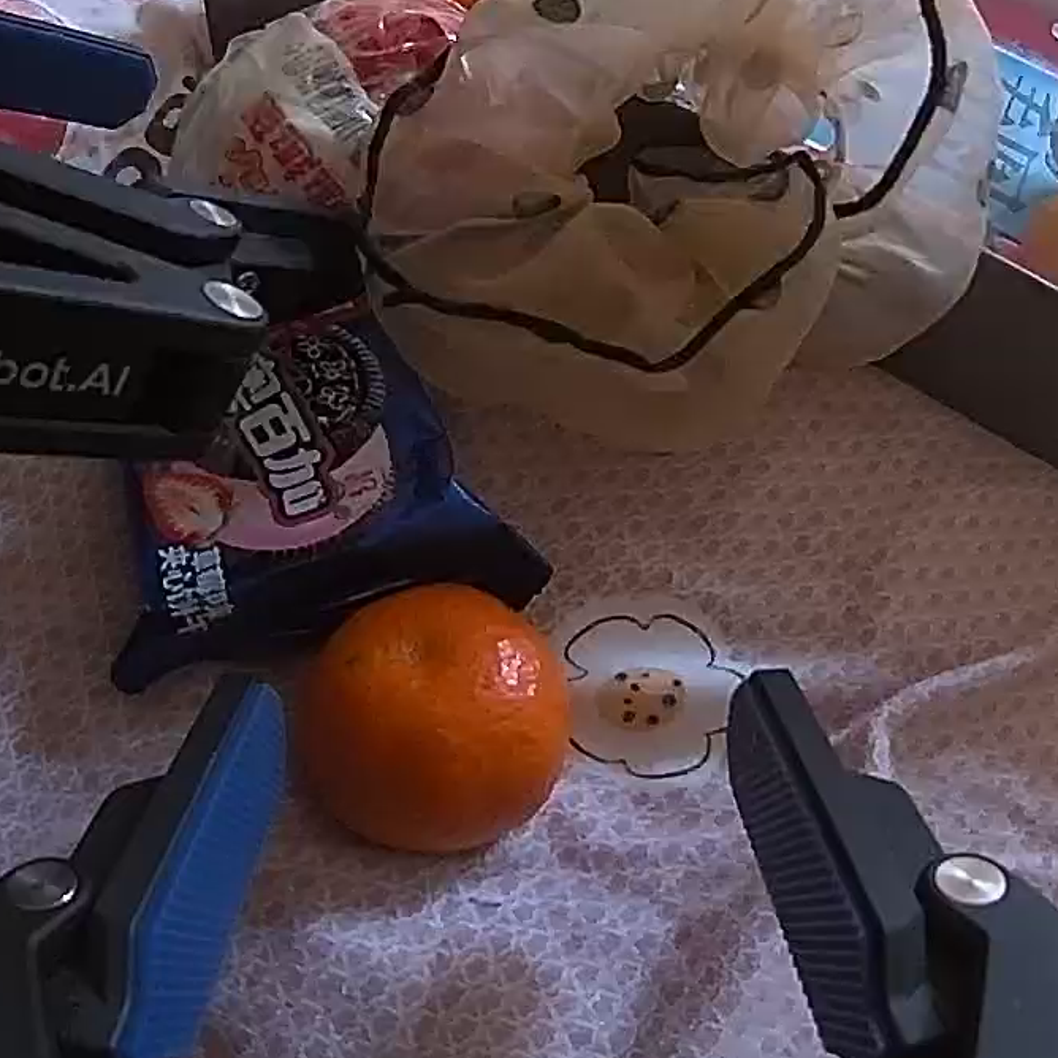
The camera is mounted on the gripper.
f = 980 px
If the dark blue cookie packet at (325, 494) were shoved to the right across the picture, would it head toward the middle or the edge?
the middle
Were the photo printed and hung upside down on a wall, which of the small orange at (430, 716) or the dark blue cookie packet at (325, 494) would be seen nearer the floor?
the dark blue cookie packet
